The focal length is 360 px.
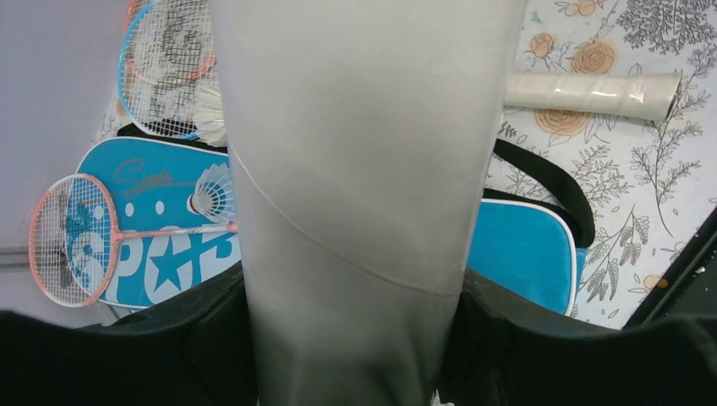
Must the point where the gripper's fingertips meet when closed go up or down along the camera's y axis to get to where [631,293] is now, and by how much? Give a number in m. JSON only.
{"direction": "down", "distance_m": 0.042}

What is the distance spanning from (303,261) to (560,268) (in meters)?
0.244

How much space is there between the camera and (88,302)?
525 millimetres

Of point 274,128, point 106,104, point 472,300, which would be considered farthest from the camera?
point 106,104

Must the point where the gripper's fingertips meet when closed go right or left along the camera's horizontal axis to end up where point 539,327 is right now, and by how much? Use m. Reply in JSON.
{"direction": "right", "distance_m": 0.035}

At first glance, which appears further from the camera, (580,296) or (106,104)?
(106,104)

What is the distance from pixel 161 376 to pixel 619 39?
0.341 meters

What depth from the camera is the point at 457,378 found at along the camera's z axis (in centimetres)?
9.4

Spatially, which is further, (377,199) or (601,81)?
(601,81)

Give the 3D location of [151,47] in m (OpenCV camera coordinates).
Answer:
(-0.303, -0.231, 0.522)

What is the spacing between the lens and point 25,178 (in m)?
0.566

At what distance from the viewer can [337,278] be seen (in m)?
0.070

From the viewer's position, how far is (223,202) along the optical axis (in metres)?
0.413

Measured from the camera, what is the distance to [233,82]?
0.063m

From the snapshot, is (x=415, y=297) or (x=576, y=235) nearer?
(x=415, y=297)

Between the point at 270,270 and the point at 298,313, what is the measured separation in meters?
0.011

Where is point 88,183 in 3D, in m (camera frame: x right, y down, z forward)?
(-0.408, -0.036, 0.540)

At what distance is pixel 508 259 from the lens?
0.900 ft

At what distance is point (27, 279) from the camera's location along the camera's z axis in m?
0.590

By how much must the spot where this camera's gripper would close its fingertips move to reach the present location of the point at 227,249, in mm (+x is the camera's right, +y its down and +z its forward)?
(-150, 30, 264)

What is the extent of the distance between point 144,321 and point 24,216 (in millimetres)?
738

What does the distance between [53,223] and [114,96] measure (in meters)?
0.231

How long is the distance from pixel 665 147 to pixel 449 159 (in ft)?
0.893

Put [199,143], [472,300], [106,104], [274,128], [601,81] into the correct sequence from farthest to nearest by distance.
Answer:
[106,104]
[199,143]
[601,81]
[472,300]
[274,128]

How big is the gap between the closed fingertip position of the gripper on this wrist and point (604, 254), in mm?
212

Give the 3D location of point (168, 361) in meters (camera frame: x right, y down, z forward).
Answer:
(-0.030, 0.024, 0.057)

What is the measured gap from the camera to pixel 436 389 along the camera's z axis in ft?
0.353
